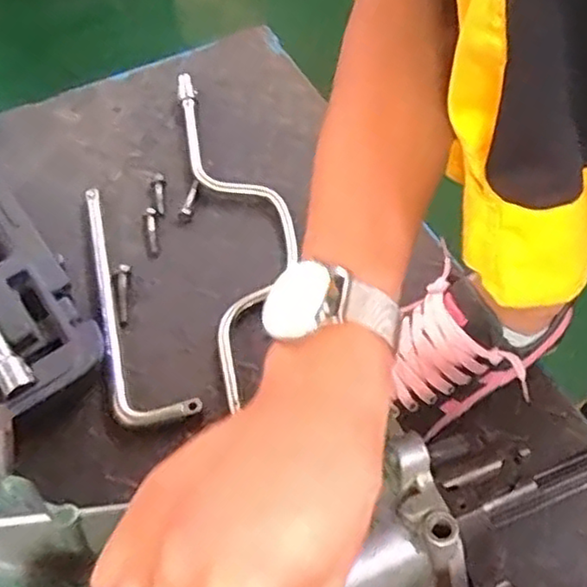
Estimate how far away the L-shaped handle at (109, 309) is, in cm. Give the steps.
Endpoints: (85, 193), (195, 417)
True size ≈ 21.3 cm
Size in pixels = √((195 − 85)² + (417 − 193)²) = 250 px
Focal length ≈ 670 px
Depth = focal length × true size ÷ size in pixels = 670 × 21.3 ÷ 250 = 57.1 cm
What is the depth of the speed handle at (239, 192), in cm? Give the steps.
Endpoints: (185, 73), (237, 410)
True size ≈ 32.4 cm
Size in pixels = √((237 − 185)² + (410 − 73)²) = 341 px
Depth = focal length × true size ÷ size in pixels = 670 × 32.4 ÷ 341 = 63.7 cm
